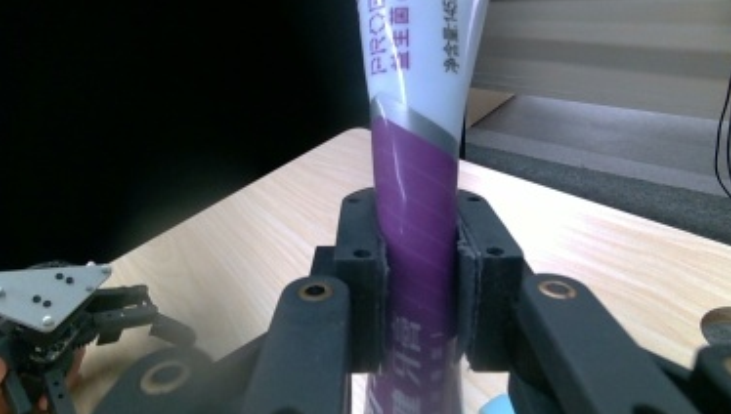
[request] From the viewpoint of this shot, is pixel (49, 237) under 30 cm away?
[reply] no
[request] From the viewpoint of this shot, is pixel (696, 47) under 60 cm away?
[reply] no
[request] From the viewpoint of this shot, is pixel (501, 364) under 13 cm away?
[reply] yes
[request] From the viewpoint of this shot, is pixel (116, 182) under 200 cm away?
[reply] yes
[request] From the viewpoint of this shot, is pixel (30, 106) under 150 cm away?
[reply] yes
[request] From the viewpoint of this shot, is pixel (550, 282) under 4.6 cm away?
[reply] no
